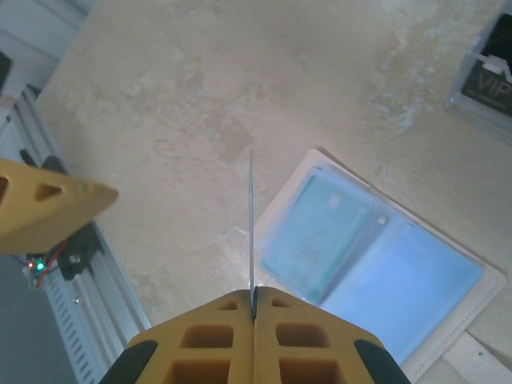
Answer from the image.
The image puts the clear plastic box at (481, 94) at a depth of 208 mm.
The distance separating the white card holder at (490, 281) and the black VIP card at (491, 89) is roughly 122 mm.
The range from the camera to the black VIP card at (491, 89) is 200 mm.
